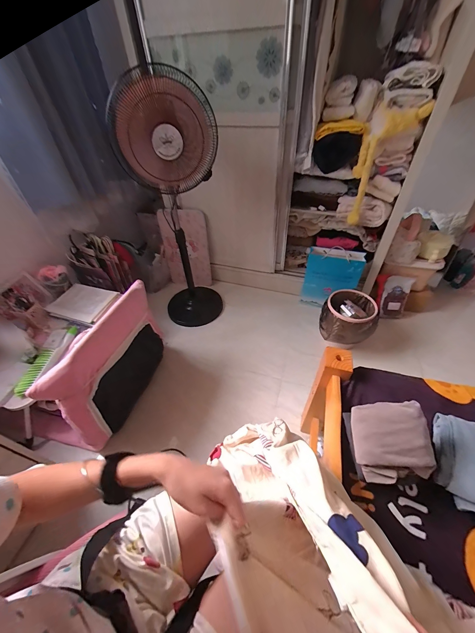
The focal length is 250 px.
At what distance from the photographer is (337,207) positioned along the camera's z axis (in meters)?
1.201

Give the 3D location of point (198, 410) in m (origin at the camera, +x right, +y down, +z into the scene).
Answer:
(-0.172, 0.417, 1.099)

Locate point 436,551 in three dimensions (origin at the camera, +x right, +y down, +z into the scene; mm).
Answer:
(360, 427, 451)

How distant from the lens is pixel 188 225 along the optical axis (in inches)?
55.49

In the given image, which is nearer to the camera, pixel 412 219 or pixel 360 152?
pixel 360 152

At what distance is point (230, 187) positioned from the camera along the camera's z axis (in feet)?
3.989

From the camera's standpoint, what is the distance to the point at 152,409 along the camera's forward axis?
112.3 cm

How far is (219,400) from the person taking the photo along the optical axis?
3.653ft

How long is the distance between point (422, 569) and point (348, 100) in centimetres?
140.9

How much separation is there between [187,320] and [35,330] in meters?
0.686

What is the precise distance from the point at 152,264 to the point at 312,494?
147.7cm

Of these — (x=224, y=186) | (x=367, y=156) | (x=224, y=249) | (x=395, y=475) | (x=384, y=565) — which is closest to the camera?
(x=384, y=565)

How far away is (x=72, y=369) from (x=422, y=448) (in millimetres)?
833

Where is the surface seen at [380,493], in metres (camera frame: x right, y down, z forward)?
(0.294, 0.364, 0.513)

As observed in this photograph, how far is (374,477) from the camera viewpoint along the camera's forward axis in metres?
0.467

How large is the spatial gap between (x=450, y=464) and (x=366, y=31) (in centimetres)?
152.9

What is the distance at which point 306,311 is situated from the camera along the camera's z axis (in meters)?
1.430

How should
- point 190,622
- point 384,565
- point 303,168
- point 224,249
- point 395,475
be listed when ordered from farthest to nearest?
point 224,249, point 303,168, point 395,475, point 190,622, point 384,565

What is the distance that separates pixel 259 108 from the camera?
1.077m

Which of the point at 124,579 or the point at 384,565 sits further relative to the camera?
the point at 124,579

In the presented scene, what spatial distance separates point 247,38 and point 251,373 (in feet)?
4.194

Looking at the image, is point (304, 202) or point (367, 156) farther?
point (304, 202)

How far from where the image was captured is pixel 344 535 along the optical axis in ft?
1.055
